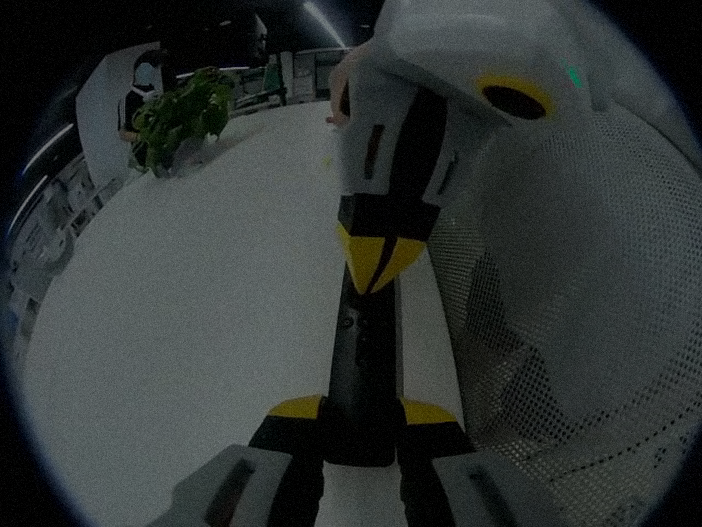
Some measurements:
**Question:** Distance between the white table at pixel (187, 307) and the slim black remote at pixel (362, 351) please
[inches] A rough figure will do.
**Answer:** I'd say 6 inches.

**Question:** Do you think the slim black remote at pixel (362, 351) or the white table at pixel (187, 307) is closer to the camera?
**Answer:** The slim black remote sits closer.

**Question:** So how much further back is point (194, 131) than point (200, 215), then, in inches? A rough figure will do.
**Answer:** Looks like 4 inches.

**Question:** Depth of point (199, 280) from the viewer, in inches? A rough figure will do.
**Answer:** The camera is 7 inches from point (199, 280).

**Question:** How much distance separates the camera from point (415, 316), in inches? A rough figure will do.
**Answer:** Point (415, 316) sits about 6 inches away.

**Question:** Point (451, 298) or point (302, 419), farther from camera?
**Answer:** Point (451, 298) lies farther out.

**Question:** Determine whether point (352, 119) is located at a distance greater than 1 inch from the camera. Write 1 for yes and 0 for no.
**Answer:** 1

